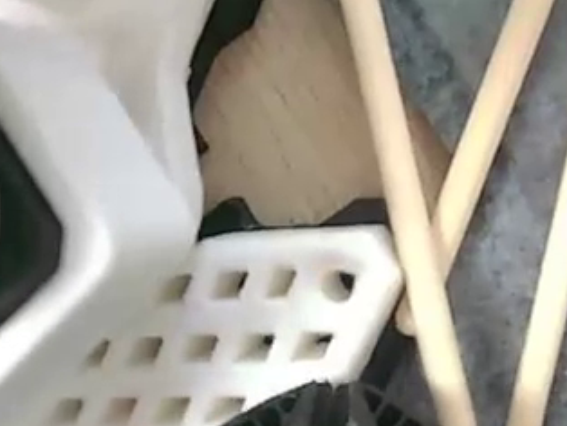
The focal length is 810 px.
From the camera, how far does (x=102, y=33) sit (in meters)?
0.104

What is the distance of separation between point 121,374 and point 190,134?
40 mm

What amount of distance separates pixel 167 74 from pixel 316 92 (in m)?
0.033

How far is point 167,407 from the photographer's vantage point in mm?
126

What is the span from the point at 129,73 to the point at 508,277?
64 millimetres

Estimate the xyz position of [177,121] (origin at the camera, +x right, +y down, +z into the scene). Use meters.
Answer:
(-0.014, -0.012, 0.112)

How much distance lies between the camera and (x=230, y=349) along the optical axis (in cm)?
12.2

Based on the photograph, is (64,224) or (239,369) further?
(239,369)

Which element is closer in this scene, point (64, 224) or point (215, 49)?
point (64, 224)

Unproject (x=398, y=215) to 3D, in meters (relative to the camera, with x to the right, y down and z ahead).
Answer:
(0.017, 0.000, 0.124)

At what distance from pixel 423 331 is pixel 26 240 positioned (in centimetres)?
6.3

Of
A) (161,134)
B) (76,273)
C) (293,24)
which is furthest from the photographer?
(293,24)

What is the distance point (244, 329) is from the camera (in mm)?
121

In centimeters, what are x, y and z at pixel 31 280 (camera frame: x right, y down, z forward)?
(-2.4, 0.7, 8.1)

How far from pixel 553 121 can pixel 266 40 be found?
49 millimetres

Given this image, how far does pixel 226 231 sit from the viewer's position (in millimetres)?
136

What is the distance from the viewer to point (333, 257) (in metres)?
0.117

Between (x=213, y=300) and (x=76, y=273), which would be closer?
(x=76, y=273)

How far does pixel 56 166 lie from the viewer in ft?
0.268

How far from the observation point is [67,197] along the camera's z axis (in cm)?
8.2

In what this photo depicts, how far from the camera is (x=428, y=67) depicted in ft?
0.418

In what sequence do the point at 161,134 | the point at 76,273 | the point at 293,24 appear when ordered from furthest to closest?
the point at 293,24
the point at 161,134
the point at 76,273
